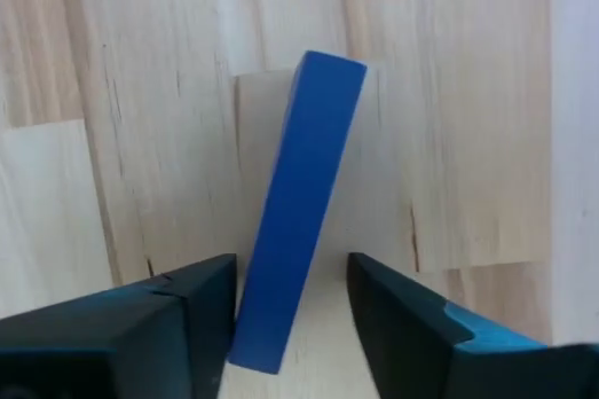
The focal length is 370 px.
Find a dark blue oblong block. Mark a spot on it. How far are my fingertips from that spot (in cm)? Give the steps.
Where the fingertips would meet: at (292, 271), depth ≈ 11.0 cm
Dark blue oblong block: at (297, 203), depth ≈ 8.6 cm
Forward = object depth - fingertip depth = 8.6 - 11.0 = -2.4 cm
Right of the fingertips ≈ -0.1 cm
Down from the fingertips ≈ -2.0 cm
Distance = √(forward² + right² + down²) = √((-2.4)² + (-0.1)² + (-2.0)²) = 3.1 cm
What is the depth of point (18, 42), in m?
0.106
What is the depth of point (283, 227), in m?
0.087
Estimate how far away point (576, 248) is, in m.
0.105
